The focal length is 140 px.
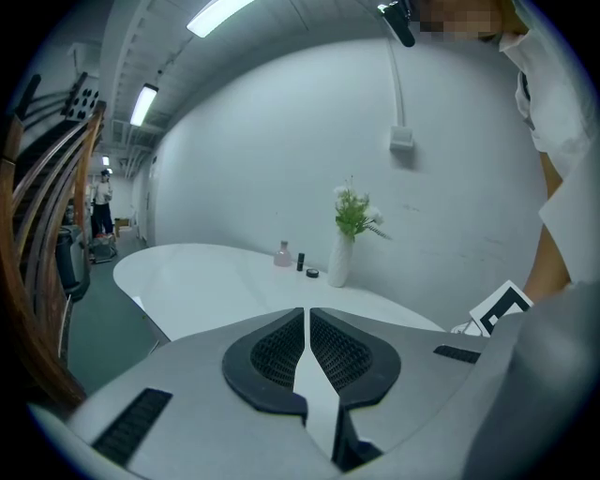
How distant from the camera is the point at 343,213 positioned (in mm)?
423

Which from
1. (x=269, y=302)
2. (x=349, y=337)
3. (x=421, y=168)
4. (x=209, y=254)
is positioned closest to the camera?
(x=349, y=337)

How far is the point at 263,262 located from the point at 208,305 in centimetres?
34.6

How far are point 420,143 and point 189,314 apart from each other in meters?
0.906

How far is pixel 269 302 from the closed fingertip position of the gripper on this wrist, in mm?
283

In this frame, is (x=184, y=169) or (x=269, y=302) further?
(x=184, y=169)

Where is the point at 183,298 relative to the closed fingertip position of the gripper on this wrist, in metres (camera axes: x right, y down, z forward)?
(-0.309, 0.096, 0.168)

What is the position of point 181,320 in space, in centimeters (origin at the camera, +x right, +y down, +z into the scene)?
(-25.2, 16.8, 21.6)

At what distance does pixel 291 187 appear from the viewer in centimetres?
65.2

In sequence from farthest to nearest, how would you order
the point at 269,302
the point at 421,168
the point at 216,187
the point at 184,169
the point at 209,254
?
the point at 184,169, the point at 216,187, the point at 209,254, the point at 421,168, the point at 269,302

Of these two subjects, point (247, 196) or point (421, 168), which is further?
point (247, 196)

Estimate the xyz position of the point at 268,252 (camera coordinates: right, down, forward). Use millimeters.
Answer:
(-184, 72, 739)

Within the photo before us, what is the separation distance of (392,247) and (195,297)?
662 millimetres

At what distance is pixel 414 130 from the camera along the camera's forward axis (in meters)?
0.398

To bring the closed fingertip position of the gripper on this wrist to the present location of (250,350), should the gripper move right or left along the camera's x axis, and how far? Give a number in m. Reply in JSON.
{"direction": "left", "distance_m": 0.033}

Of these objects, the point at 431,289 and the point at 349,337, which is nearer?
the point at 349,337

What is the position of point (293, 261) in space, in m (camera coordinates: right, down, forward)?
(-0.045, 0.106, 0.679)

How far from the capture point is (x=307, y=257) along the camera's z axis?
2.127ft

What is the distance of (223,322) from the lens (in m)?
0.250

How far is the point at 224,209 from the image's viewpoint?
34.25 inches

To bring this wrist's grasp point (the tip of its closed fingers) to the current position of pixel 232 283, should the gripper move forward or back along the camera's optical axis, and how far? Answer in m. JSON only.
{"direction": "forward", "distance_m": 0.294}

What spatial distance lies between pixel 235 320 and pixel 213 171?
1.087m

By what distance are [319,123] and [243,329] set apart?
78.2 centimetres

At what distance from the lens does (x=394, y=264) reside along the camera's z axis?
49.6cm

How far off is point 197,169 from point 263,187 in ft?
2.844

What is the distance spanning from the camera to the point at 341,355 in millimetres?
68

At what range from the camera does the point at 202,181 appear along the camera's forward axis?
979 mm
